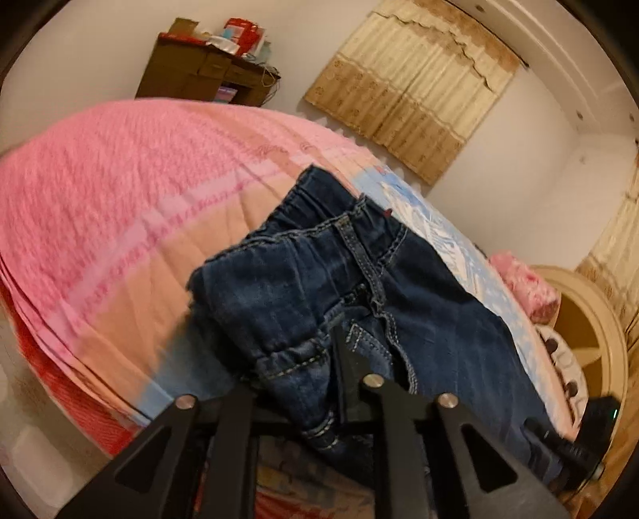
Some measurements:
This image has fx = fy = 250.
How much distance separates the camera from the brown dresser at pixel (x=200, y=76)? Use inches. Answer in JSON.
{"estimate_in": 41.4}

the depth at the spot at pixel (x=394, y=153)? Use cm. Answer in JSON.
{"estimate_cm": 194.9}

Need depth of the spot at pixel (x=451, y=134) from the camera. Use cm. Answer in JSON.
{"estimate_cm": 169.7}

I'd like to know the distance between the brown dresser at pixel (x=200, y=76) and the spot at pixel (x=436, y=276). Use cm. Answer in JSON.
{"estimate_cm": 172.6}

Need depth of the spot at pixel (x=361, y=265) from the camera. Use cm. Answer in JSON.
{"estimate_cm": 15.7}

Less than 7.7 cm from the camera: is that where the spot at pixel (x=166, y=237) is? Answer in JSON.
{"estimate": false}

